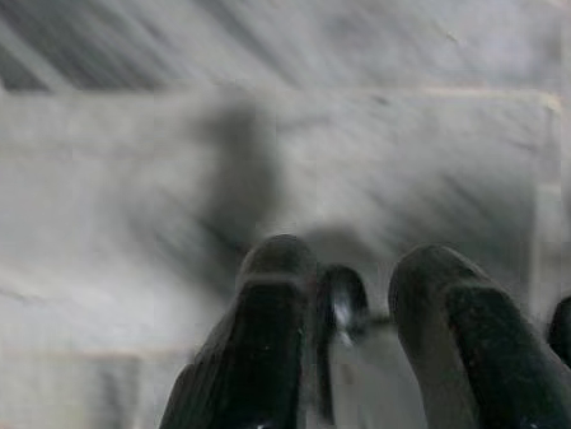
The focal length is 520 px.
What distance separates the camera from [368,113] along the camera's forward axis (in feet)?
2.101

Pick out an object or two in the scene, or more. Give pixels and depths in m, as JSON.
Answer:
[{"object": "marbled floor", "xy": [101, 169], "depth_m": 0.652}]

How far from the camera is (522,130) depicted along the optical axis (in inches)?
25.02

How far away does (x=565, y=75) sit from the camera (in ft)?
2.095

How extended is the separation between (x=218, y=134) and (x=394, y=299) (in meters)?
0.570

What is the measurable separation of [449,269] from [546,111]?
0.648 m

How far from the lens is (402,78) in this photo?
641 millimetres

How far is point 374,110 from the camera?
2.101 feet

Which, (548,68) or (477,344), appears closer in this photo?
(477,344)

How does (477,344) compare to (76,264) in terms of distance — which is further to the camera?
(76,264)

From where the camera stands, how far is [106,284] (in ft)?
2.123

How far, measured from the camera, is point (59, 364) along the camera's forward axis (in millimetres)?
646

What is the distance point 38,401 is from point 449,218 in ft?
1.802

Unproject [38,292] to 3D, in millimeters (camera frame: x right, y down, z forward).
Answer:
(-298, 95, 650)

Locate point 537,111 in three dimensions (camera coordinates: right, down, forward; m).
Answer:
(0.320, -0.131, 0.636)

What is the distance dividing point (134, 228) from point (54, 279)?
115 mm

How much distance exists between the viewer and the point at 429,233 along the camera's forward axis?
631 millimetres
